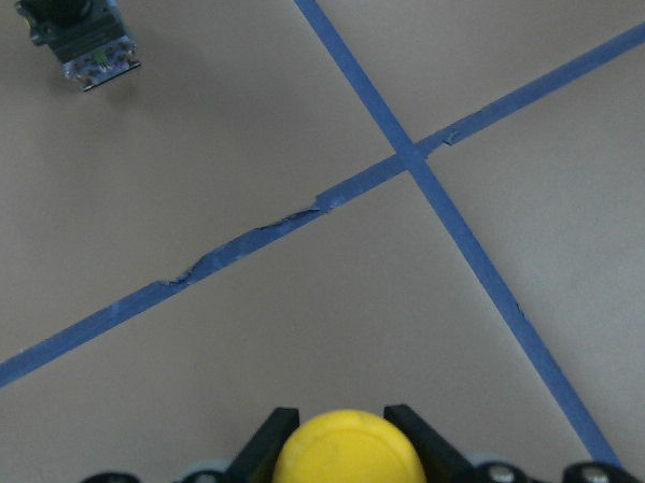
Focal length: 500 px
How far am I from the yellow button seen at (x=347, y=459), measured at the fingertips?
Close to 3.3 cm.

